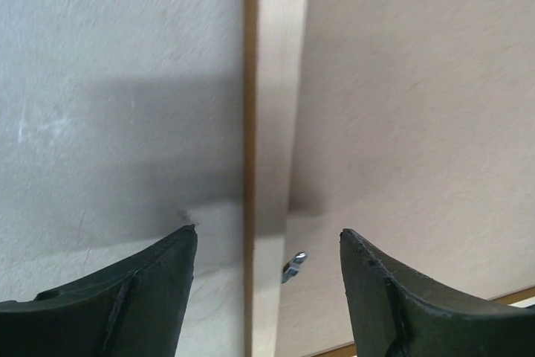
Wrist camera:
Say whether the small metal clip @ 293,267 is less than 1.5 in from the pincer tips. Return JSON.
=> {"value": false}
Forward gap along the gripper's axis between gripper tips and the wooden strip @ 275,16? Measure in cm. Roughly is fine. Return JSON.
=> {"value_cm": 3}
